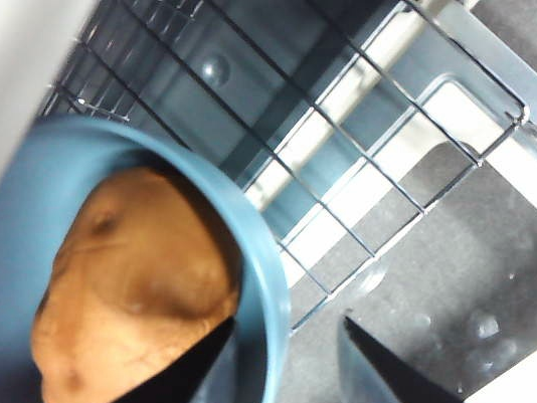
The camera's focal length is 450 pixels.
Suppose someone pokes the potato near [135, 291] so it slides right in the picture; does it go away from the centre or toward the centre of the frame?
Toward the centre
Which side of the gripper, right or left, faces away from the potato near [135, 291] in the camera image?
Right
